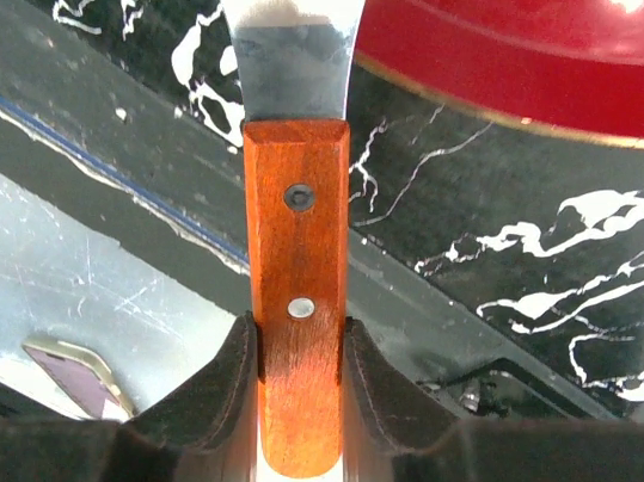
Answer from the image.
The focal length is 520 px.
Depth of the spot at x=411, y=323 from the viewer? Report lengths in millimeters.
272
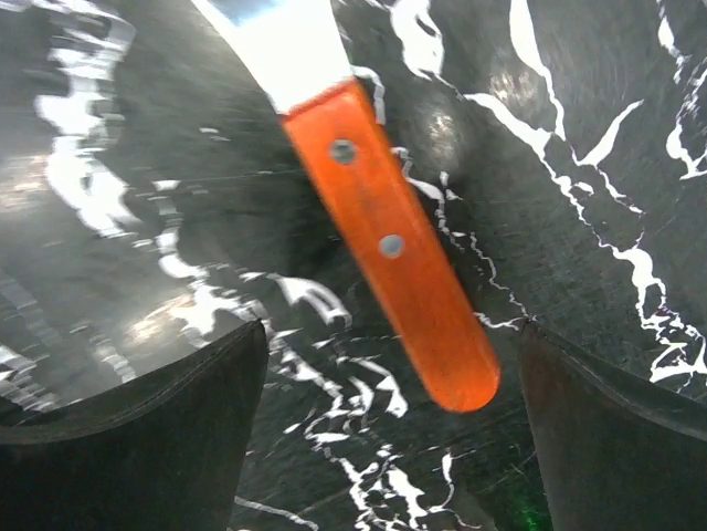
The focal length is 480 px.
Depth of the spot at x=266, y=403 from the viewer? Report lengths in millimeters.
193
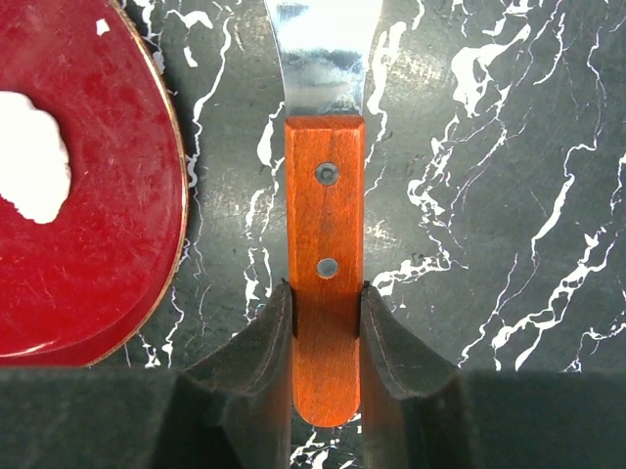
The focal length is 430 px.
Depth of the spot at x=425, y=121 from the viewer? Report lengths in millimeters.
258
